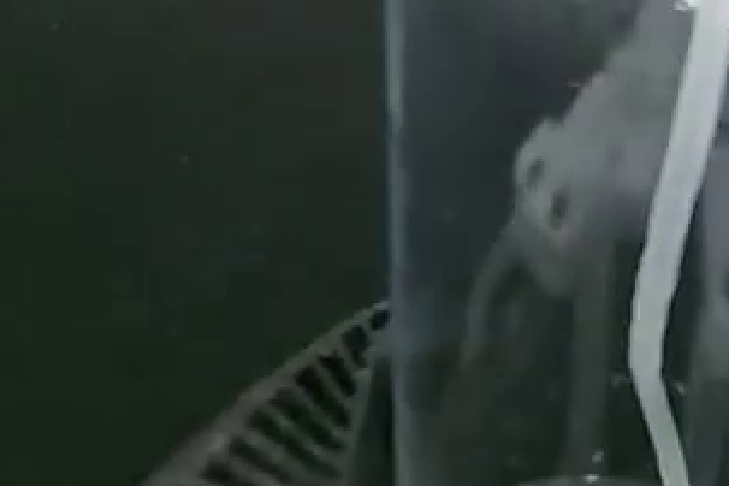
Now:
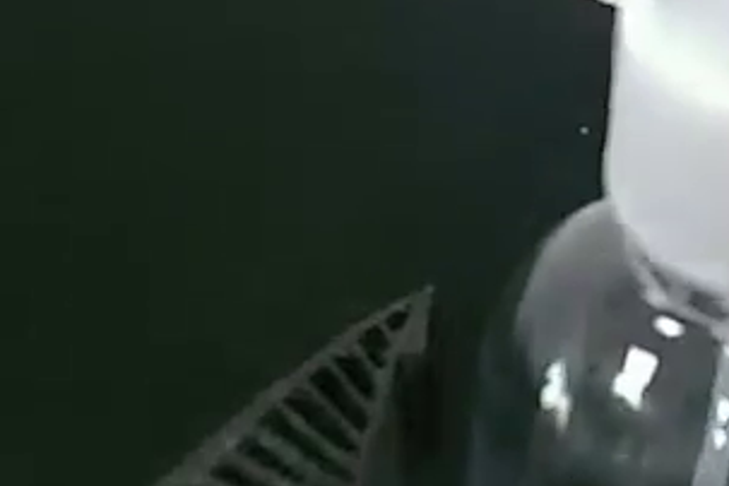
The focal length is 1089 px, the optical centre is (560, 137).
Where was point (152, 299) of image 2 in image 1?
[36, 302]
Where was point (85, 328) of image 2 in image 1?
out of view
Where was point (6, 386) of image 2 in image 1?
out of view
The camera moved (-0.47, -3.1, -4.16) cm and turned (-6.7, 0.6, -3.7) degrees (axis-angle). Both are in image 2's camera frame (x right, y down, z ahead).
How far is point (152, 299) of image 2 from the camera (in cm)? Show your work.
In image 1: (36, 302)
Lens distortion: small
Corrected for the turn = (36, 302) rotated by (6.7, -0.6, 3.7) degrees = (21, 140)
Parallax in y = 140 - 299 = -159 px
Pixels from centre = 140 - 137 = 3 px
Depth = (focal length * move down - pixels from centre * move ahead) / parallax = (1089 * (-3.1) - 3 * (-4.16)) / (-159) = (-3375.9 - (-12.48)) / (-159) = -3363.42 / (-159) = 21.2 cm
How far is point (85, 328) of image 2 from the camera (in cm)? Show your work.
In image 1: out of view, so can't triangulate
Depth ≈ 20.5 cm
